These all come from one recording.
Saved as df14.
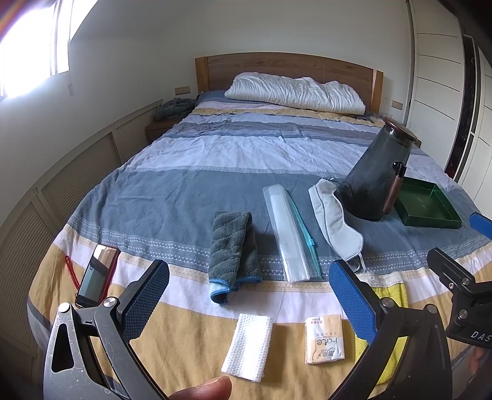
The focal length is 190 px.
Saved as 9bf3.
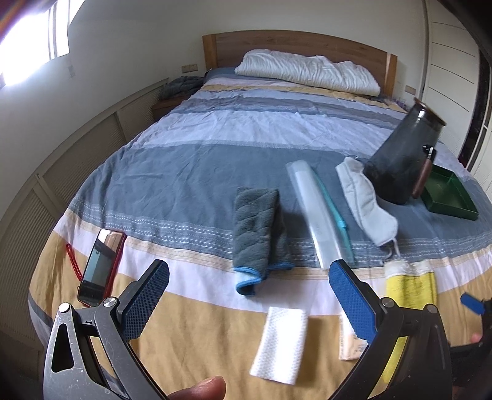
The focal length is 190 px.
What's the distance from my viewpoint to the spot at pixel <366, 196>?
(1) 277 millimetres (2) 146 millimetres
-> (1) 277 millimetres
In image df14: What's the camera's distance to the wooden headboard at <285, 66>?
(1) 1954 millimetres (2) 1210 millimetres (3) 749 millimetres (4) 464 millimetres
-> (2) 1210 millimetres
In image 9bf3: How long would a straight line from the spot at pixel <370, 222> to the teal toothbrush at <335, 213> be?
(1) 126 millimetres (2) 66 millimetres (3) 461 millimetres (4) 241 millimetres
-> (2) 66 millimetres
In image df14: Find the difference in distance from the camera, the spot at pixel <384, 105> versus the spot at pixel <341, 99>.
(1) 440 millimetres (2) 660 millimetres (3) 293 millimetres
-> (3) 293 millimetres
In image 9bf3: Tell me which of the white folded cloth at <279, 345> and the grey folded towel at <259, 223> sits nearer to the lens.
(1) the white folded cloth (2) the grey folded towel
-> (1) the white folded cloth
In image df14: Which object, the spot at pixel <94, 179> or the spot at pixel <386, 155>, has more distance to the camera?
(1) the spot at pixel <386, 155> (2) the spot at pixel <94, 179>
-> (2) the spot at pixel <94, 179>
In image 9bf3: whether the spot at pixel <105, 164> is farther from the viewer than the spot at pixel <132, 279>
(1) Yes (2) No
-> (1) Yes
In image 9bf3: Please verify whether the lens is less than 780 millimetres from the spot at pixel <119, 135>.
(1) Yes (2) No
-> (2) No
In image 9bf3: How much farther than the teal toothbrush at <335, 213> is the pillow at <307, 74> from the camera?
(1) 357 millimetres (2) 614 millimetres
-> (2) 614 millimetres
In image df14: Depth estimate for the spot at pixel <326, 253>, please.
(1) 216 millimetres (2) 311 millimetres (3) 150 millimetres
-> (2) 311 millimetres
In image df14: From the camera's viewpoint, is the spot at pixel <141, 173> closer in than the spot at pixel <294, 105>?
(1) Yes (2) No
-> (1) Yes
